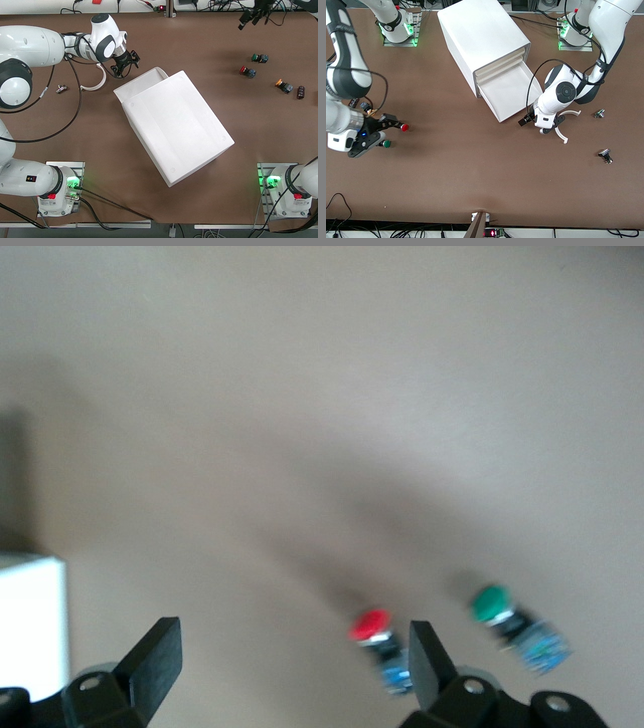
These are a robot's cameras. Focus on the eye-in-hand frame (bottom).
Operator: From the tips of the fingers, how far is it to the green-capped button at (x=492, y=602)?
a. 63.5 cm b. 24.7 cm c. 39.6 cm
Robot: b
